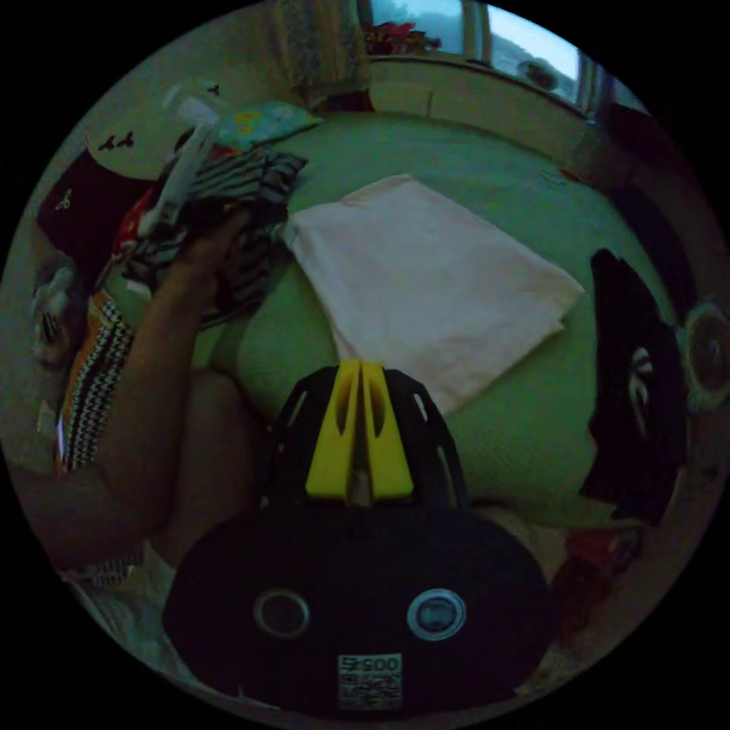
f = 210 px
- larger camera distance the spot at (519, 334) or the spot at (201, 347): The spot at (201, 347)
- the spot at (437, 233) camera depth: 265 millimetres
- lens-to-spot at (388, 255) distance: 258 millimetres
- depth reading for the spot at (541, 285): 219 millimetres
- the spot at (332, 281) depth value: 253 millimetres
